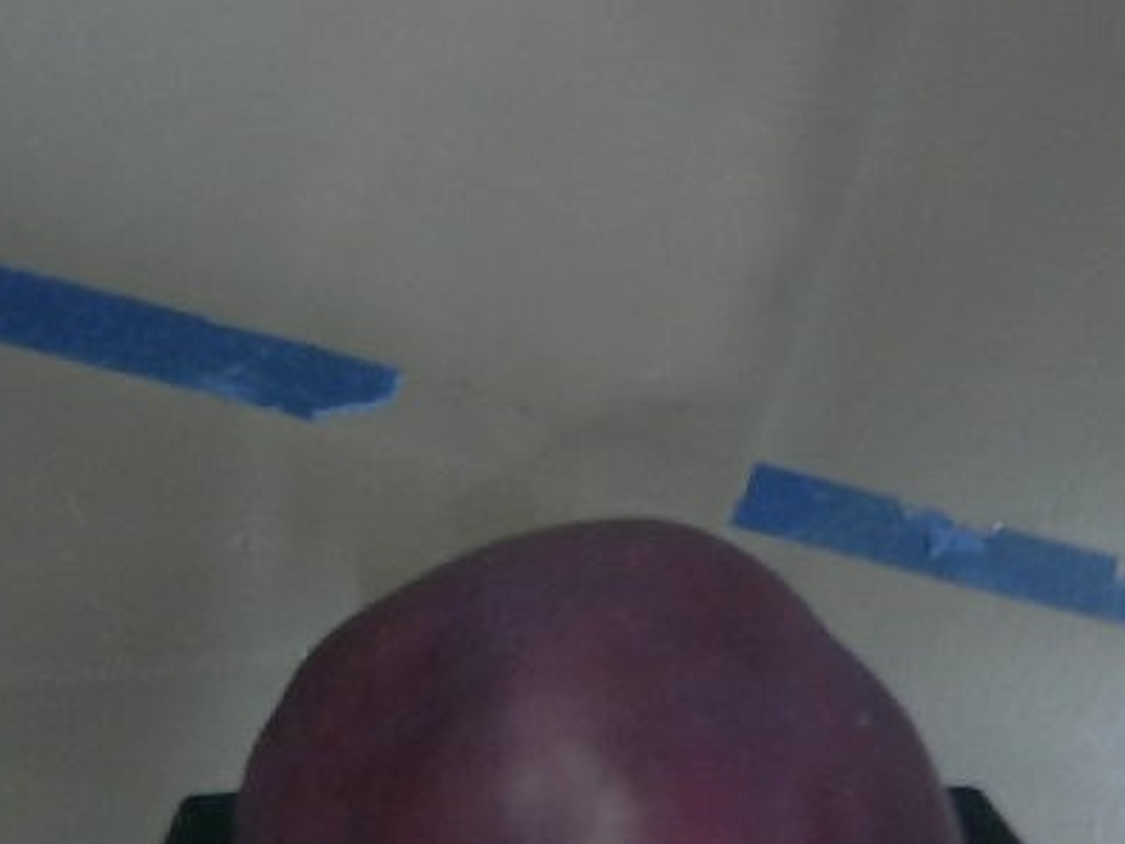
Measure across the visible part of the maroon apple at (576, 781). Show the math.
Physical size ≈ 7.5 cm
Edges: (245, 781), (938, 781)
Size in the image = 938 − 245 = 693 px
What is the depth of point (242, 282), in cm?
16.8
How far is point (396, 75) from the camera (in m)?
0.163
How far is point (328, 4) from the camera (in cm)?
16.0
